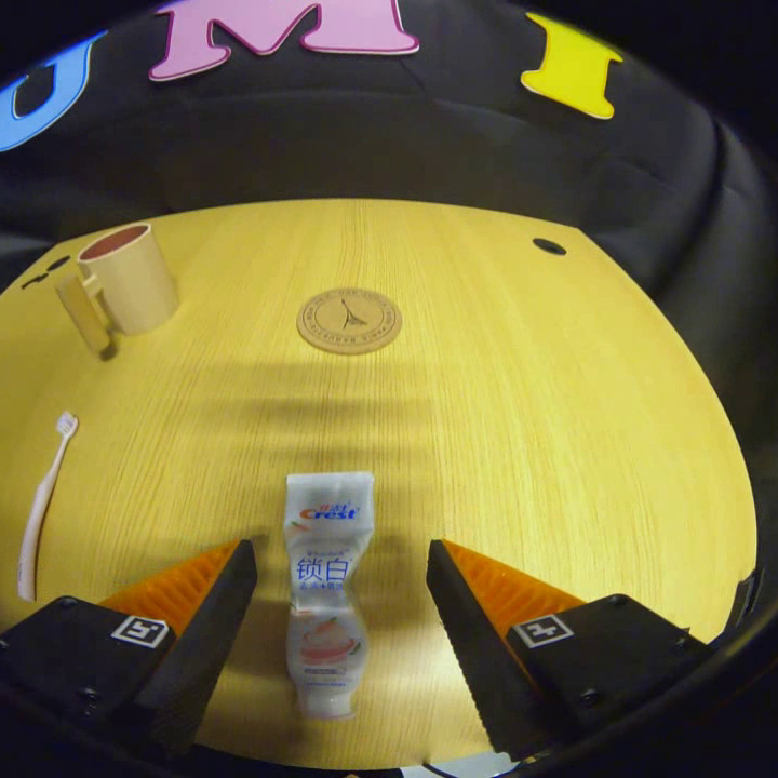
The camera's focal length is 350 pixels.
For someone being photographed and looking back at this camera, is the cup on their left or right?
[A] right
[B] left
[A] right

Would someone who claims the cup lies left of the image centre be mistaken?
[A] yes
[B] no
[B] no

